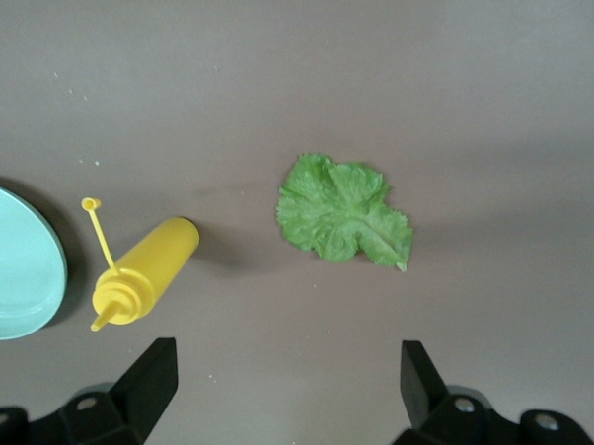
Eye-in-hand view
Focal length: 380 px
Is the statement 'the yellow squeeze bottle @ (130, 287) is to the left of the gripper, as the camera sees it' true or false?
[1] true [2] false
[1]
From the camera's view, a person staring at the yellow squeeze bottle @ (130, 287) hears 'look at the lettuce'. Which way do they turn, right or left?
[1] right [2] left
[1]
